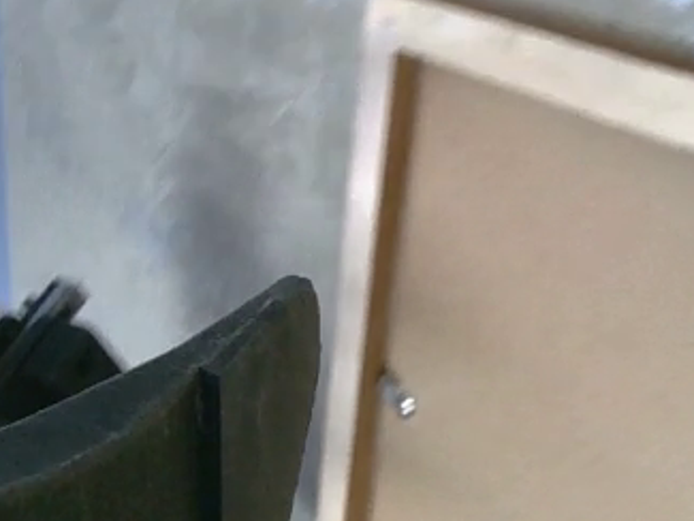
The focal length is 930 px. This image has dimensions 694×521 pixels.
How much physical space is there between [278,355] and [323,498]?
209 mm

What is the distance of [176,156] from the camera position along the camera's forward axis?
423 millimetres

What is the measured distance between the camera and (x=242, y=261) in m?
0.385

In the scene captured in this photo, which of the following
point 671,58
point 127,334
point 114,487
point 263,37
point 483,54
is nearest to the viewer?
point 114,487

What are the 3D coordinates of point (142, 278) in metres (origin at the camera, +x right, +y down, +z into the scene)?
(-0.095, 0.008, 0.475)

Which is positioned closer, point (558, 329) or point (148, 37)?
point (558, 329)

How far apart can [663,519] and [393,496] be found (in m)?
0.108

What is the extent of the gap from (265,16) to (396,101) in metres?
0.104

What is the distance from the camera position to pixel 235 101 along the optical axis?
0.371m

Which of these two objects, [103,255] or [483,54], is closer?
[483,54]

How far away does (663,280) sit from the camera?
0.207 metres

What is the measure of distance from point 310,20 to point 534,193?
0.126 m

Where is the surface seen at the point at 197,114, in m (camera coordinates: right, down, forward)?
(-0.060, -0.061, 0.401)

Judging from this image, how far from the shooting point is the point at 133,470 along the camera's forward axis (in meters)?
0.086

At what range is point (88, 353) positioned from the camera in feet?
1.017

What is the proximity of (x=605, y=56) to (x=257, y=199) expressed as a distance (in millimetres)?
199

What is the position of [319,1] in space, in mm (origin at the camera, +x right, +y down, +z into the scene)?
(-9, -87, 314)

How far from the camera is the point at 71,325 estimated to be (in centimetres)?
31.2

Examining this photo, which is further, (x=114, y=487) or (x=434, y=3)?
(x=434, y=3)

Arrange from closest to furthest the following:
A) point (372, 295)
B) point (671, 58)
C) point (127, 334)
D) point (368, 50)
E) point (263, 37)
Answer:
point (671, 58) → point (368, 50) → point (372, 295) → point (263, 37) → point (127, 334)

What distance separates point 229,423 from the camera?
0.359 ft

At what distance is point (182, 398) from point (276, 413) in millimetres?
31

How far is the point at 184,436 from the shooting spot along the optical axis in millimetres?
97
